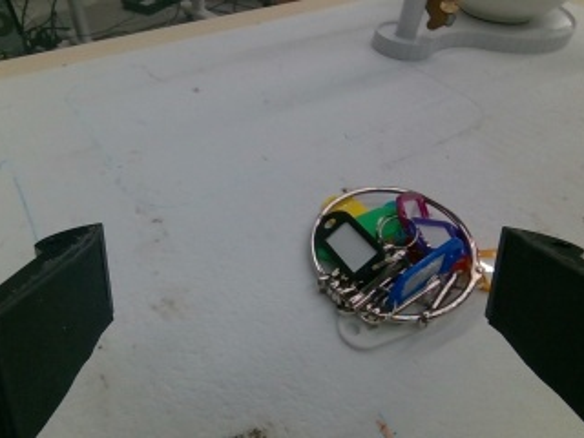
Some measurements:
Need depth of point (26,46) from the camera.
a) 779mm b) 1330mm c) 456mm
b) 1330mm
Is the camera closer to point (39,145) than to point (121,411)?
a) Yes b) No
b) No
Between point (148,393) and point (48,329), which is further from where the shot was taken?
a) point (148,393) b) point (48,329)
a) point (148,393)
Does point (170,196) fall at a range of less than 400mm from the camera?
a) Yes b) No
a) Yes
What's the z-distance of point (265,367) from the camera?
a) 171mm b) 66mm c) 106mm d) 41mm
a) 171mm
